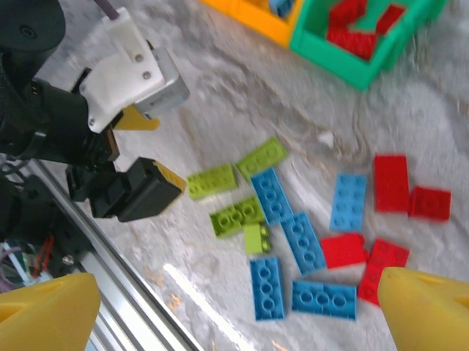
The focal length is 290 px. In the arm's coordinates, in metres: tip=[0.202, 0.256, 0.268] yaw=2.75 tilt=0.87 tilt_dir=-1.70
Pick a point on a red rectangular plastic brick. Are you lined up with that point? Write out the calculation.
Red rectangular plastic brick: pixel (386, 254)
Where the gripper would land if lowered vertically: (304, 287)
Offset right in the picture ≈ 0.085 m
Offset up in the picture ≈ 0.028 m
Picture right, in the arm's axes = (cos(yaw), sin(yaw)) = (cos(2.75), sin(2.75)) = (-0.924, 0.382)
Picture up, in the arm's axes = (-sin(yaw), cos(yaw)) = (-0.382, -0.924)
Move = offset right * picture right + offset up * picture up = 0.085 * (-0.924, 0.382) + 0.028 * (-0.382, -0.924) = (-0.089, 0.007) m
Goal = tip + move = (0.202, 0.256) + (-0.089, 0.007) = (0.113, 0.263) m
Length of the move = sqrt((-0.089)^2 + 0.007^2) = 0.089 m
Lined up (within 0.02 m)? 0.089 >= 0.02, so no
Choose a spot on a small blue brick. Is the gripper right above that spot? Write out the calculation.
Small blue brick: pixel (334, 300)
Where the gripper would land if lowered vertically: (304, 287)
Offset right in the picture ≈ 0.028 m
Offset up in the picture ≈ -0.013 m
Picture right, in the arm's axes = (cos(yaw), sin(yaw)) = (cos(2.75), sin(2.75)) = (-0.924, 0.382)
Picture up, in the arm's axes = (-sin(yaw), cos(yaw)) = (-0.382, -0.924)
Move = offset right * picture right + offset up * picture up = 0.028 * (-0.924, 0.382) + (-0.013) * (-0.382, -0.924) = (-0.021, 0.023) m
Goal = tip + move = (0.202, 0.256) + (-0.021, 0.023) = (0.181, 0.279) m
Length of the move = sqrt((-0.021)^2 + 0.023^2) = 0.031 m
Lined up (within 0.02 m)? 0.031 >= 0.02, so no
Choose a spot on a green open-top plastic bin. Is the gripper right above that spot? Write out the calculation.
Green open-top plastic bin: pixel (308, 43)
Where the gripper would land if lowered vertically: (304, 287)
Offset right in the picture ≈ 0.039 m
Offset up in the picture ≈ 0.288 m
Picture right, in the arm's axes = (cos(yaw), sin(yaw)) = (cos(2.75), sin(2.75)) = (-0.924, 0.382)
Picture up, in the arm's axes = (-sin(yaw), cos(yaw)) = (-0.382, -0.924)
Move = offset right * picture right + offset up * picture up = 0.039 * (-0.924, 0.382) + 0.288 * (-0.382, -0.924) = (-0.146, -0.251) m
Goal = tip + move = (0.202, 0.256) + (-0.146, -0.251) = (0.056, 0.005) m
Length of the move = sqrt((-0.146)^2 + (-0.251)^2) = 0.290 m
Lined up (within 0.02 m)? 0.290 >= 0.02, so no
